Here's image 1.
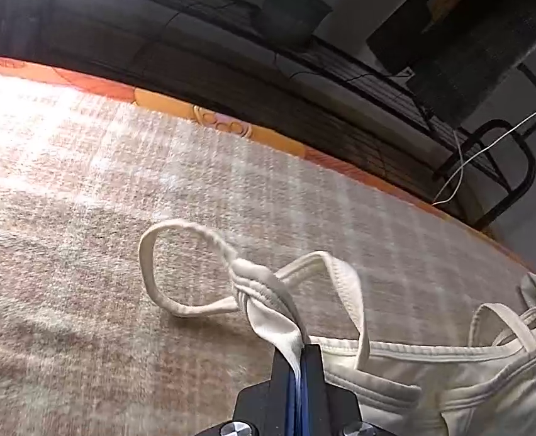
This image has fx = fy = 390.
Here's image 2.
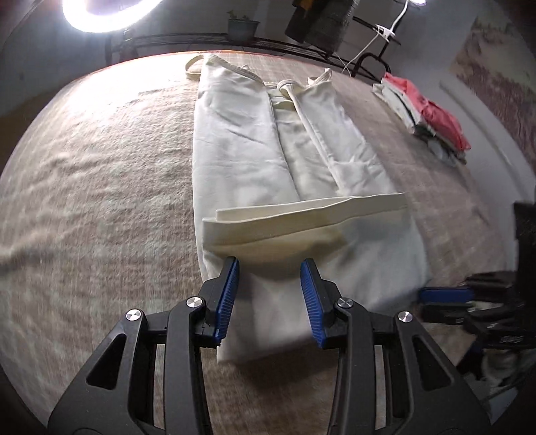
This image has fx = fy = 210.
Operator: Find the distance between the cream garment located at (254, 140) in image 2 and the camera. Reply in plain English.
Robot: Close to 179 millimetres.
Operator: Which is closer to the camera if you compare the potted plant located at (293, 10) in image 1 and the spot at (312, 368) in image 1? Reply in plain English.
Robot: The spot at (312, 368) in image 1 is closer to the camera.
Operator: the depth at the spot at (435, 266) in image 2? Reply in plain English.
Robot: Roughly 163 millimetres from the viewpoint.
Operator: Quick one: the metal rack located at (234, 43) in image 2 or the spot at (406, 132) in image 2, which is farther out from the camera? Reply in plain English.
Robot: That would be the metal rack located at (234, 43) in image 2.
